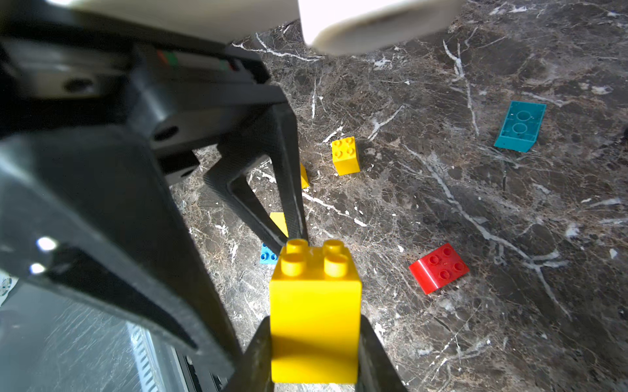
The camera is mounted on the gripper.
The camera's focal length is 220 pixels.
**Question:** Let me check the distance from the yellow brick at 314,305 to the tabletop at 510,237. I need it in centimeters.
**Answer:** I get 26.6cm.

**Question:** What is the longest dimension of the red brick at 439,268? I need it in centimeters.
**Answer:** Estimated 5.0cm.

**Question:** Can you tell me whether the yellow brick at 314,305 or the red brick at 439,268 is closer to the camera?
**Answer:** That's the yellow brick.

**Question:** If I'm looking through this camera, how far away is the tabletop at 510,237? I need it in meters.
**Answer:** Its depth is about 0.235m.

